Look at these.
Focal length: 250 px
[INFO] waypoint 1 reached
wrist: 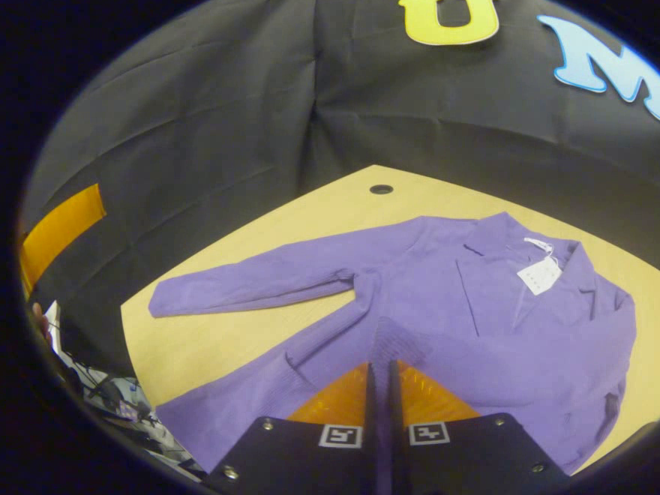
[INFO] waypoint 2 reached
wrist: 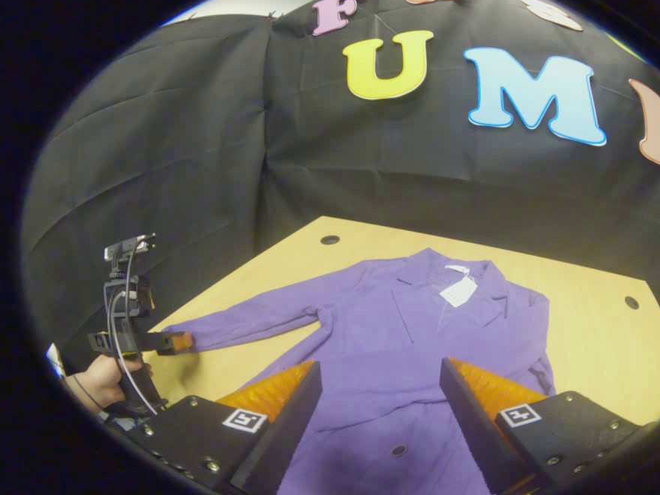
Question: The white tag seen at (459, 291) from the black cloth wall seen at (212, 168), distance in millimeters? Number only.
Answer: 927

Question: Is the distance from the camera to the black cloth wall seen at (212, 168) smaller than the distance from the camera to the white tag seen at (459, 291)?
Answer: nope

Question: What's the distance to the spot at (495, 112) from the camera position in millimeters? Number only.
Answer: 363

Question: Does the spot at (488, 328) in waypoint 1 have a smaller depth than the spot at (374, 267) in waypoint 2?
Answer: yep

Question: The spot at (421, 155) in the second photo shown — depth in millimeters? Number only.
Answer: 532

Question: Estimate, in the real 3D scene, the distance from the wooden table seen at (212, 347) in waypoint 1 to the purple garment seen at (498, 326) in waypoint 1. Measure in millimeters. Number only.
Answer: 319

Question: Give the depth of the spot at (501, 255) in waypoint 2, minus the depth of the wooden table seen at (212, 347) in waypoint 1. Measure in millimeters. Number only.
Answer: 230

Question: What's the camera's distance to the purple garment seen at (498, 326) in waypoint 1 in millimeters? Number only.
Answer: 186

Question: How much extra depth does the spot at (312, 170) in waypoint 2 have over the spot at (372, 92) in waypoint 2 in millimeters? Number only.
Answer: 243

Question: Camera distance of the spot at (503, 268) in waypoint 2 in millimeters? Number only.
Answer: 423

